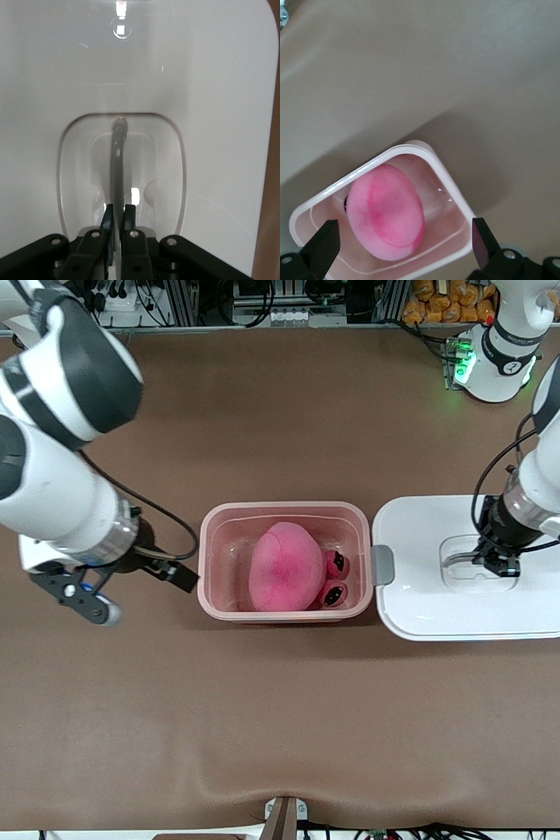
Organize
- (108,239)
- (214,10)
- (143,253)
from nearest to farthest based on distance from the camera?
1. (143,253)
2. (108,239)
3. (214,10)

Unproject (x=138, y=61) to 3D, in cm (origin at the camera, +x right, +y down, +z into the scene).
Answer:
(-0.2, -7.9, 22.8)

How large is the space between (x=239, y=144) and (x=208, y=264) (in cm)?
19.0

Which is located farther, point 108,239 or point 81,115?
point 81,115

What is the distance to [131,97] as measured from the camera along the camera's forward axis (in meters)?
0.239

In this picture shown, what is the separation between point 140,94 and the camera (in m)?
0.239

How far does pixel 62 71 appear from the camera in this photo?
0.226m

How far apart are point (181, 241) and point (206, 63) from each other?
0.185 meters

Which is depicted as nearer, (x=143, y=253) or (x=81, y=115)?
(x=143, y=253)

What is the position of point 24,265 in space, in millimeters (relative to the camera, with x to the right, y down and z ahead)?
(-49, 53, 93)

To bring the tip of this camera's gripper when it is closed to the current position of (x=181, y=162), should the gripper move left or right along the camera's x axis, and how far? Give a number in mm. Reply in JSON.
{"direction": "right", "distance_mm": 61}

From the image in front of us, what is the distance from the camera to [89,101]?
0.235 metres

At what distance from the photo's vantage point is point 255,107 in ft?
0.810

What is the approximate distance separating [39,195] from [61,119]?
0.280ft

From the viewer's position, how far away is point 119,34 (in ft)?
0.715

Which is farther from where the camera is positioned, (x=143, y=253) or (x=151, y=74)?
(x=151, y=74)

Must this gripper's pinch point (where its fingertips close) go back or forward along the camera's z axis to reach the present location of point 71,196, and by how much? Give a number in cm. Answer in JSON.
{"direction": "forward", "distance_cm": 7.3}

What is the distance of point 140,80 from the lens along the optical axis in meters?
0.234

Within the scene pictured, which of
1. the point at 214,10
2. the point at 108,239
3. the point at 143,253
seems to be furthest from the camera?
the point at 214,10

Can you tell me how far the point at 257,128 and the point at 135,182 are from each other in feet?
0.491

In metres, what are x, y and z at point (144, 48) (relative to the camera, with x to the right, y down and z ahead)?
(0.004, -0.091, 0.224)

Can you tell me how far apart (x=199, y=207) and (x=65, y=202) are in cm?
15.5

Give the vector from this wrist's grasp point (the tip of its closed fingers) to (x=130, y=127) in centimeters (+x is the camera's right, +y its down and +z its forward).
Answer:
(0.4, -7.7, 7.5)

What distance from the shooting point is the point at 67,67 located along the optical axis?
0.742 feet

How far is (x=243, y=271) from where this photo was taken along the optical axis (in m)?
0.292

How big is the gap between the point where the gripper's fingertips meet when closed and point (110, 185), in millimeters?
67

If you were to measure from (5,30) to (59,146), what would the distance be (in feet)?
0.395
